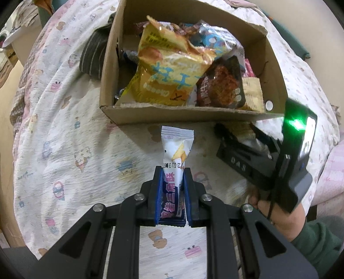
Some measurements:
For the big yellow bag at [169, 69] and the cartoon-print sheet at [68, 136], whose distance to the camera is larger? The cartoon-print sheet.
For the dark bag at [221, 84] and pixel [97, 102], whose distance to the camera is larger? Pixel [97, 102].
For pixel [156, 152] and pixel [249, 160], whose distance to the camera is larger? Pixel [156, 152].
For pixel [184, 31] and pixel [94, 89], whose distance to the camera is larger? Pixel [94, 89].
Please tell me the depth of pixel [224, 181] as seen from the camera. (in cm) About 18.2 centimetres.
What's the camera depth reading for pixel [70, 73] (cm)? About 16.5 centimetres.
How far is the big yellow bag at [169, 69] from the dark bag at [221, 84] (cm)? About 7.3 centimetres.
